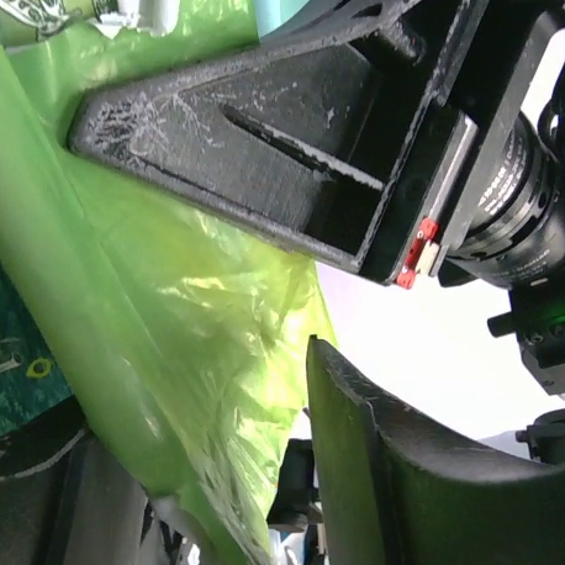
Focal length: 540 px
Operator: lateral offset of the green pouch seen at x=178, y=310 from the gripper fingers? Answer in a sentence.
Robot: The lateral move that lines the hand up with the green pouch seen at x=178, y=310 is 12 mm to the left.
